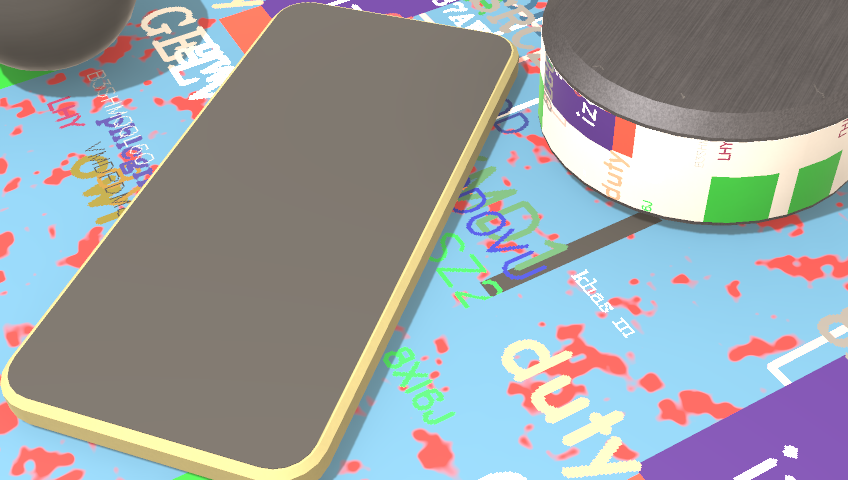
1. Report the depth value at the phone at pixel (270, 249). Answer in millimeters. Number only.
260
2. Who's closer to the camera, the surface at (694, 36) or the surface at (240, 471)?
surface at (240, 471)
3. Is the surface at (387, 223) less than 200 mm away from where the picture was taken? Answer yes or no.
no
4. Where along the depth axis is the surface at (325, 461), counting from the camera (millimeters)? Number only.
223
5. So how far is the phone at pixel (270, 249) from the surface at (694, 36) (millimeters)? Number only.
113
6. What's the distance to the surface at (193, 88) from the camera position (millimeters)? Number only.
318
